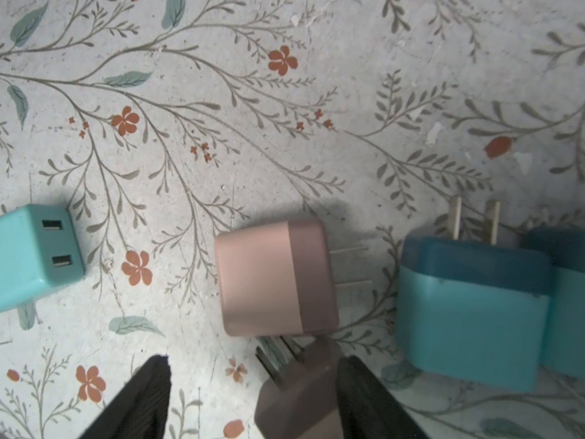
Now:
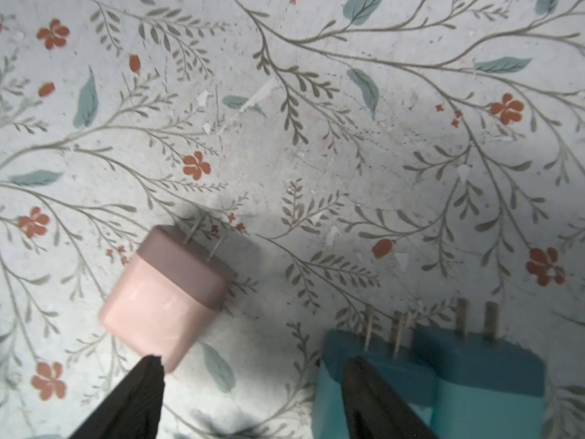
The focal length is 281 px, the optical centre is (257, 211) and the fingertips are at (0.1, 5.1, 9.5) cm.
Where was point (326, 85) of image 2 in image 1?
out of view
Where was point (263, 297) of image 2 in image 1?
[350, 197]
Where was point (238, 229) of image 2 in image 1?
[325, 125]
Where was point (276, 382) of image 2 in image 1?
[361, 288]
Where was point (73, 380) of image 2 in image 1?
[158, 269]
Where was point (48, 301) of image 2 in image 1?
[137, 194]
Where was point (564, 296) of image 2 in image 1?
out of view
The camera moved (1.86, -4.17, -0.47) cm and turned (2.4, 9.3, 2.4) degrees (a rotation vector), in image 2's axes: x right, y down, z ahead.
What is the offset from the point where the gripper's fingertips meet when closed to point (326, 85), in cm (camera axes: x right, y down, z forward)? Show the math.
Same point in image 1: out of view, so can't triangulate
Depth ≈ 14.8 cm
Right of the camera ≈ 3.6 cm
Down from the camera ≈ -6.2 cm
Offset = (right, down, depth) - fingertips = (3.6, -6.2, 14.8) - (0.1, 5.1, 9.5) = (3.5, -11.3, 5.3) cm
Is that point where the fingertips would close? no
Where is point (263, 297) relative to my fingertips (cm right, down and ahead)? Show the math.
Same point in image 1: (350, 197)
Lens distortion: small, but non-square pixels can throw off triangulation
Depth ≈ 14.0 cm
Right of the camera ≈ 0.3 cm
Down from the camera ≈ 4.0 cm
Offset = (right, down, depth) - fingertips = (0.3, 4.0, 14.0) - (0.1, 5.1, 9.5) = (0.2, -1.1, 4.5) cm
Is that point where the fingertips would close? no
